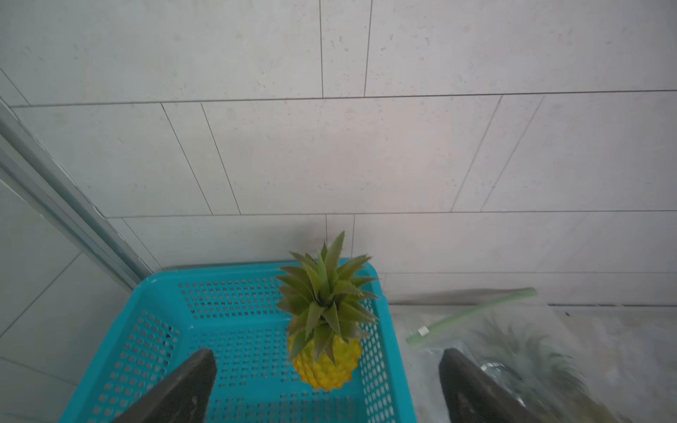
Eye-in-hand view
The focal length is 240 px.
<question>Looking at this photo, what's the depth of the spot at pixel (540, 149)? Measure in cm.</question>
<answer>Around 24.3 centimetres</answer>
<question>Is it the basket @ (234, 293) or the bare pineapple @ (325, 366) that's farther from the camera?</question>
<answer>The basket</answer>
<question>Check: the spot at pixel (299, 273) nearer than 13 centimetres to camera?</question>
<answer>No</answer>
<question>Distance of the olive-green crown @ (325, 297) from the lens? Measure in cm.</question>
<answer>Around 23.5 centimetres</answer>
